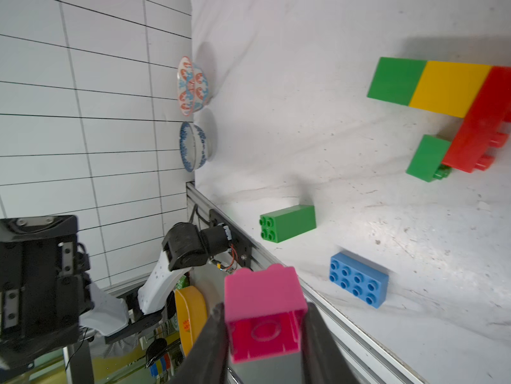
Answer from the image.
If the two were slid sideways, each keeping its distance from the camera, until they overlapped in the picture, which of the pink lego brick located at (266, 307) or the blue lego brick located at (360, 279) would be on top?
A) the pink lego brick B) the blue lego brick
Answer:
A) the pink lego brick
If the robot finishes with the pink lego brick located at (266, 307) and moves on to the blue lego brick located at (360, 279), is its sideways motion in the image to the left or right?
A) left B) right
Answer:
B) right
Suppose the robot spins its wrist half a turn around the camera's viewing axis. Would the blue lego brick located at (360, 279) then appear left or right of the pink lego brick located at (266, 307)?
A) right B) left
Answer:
B) left
